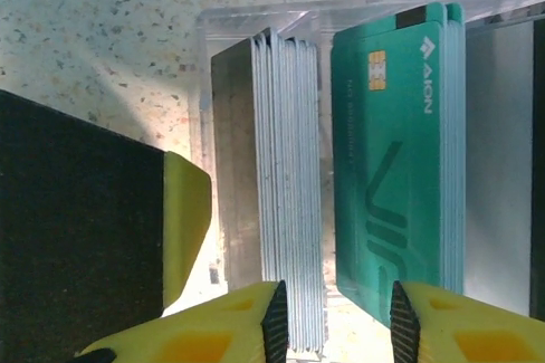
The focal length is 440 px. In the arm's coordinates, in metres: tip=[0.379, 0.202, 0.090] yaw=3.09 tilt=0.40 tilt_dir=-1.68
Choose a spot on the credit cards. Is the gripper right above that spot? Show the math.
Credit cards: at (393, 181)
Going straight down, the gripper lands at: (335, 237)
Error right in the picture ≈ 0.016 m
Error up in the picture ≈ 0.023 m
Picture right, in the arm's axes = (cos(yaw), sin(yaw)) = (cos(3.09), sin(3.09)) = (-0.999, 0.052)
Picture up, in the arm's axes = (-sin(yaw), cos(yaw)) = (-0.052, -0.999)
Move = error right * picture right + error up * picture up = 0.016 * (-0.999, 0.052) + 0.023 * (-0.052, -0.999) = (-0.017, -0.022) m
Target = tip + move = (0.379, 0.202) + (-0.017, -0.022) = (0.362, 0.180) m
Distance to move = sqrt((-0.017)^2 + (-0.022)^2) = 0.028 m
Lined up (within 0.02 m)? 0.028 >= 0.02, so no
